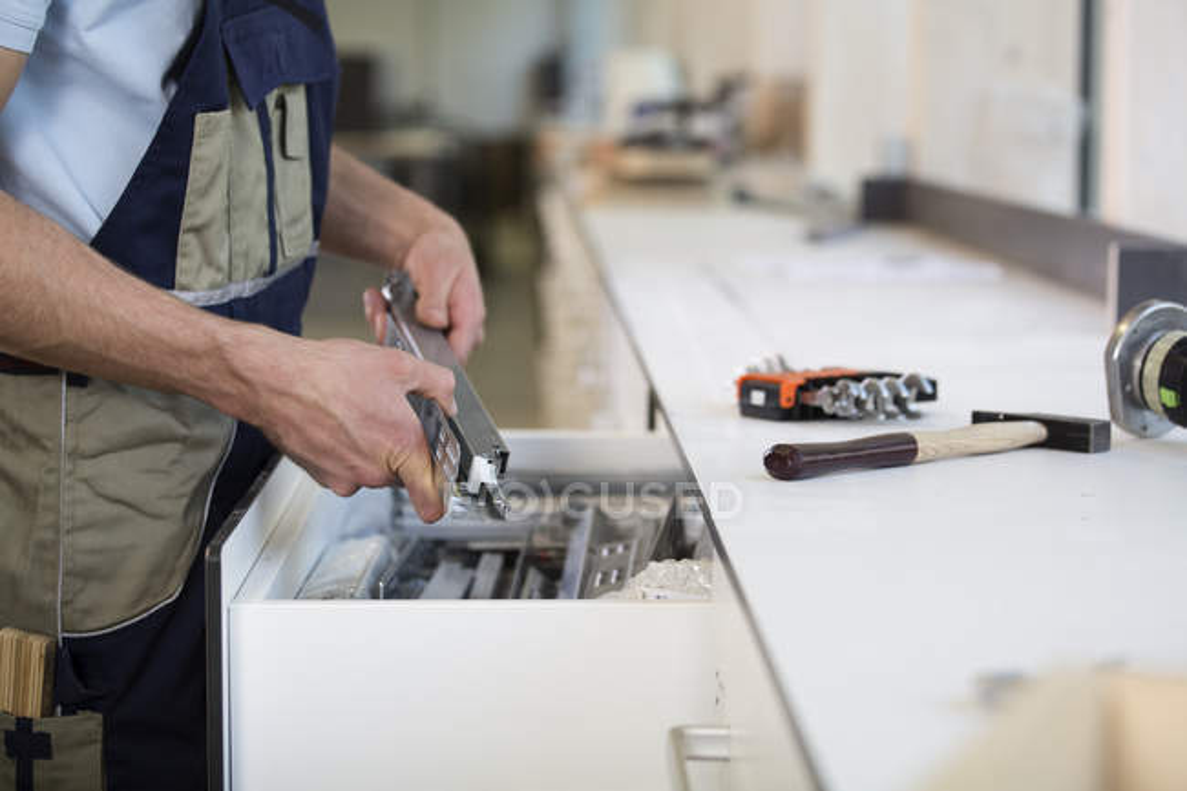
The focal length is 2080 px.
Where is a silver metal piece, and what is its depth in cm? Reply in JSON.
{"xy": [446, 433], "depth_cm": 154.5}
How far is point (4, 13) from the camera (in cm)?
150.8
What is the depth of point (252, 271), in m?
1.794
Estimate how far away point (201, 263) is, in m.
1.718
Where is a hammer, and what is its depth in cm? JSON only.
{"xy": [939, 444], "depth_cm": 158.6}
